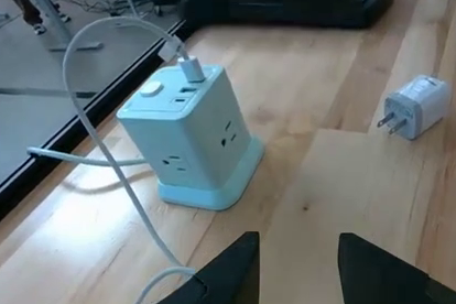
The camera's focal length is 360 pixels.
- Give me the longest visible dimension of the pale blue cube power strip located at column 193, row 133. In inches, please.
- Roughly 4.7in
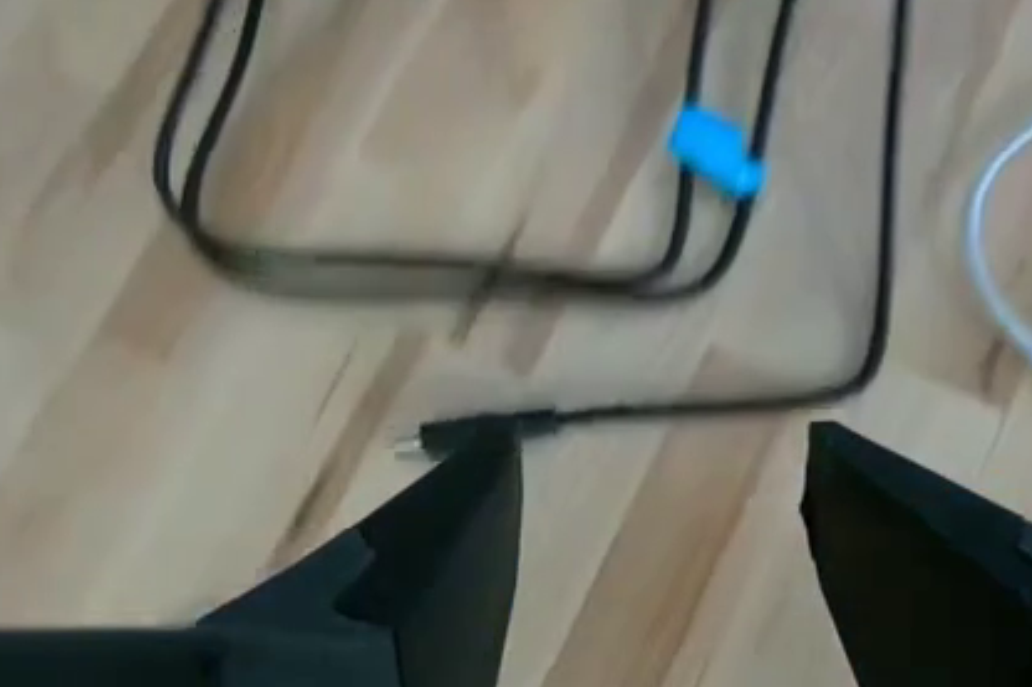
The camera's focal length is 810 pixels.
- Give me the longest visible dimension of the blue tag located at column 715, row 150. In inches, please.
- Roughly 1.3in
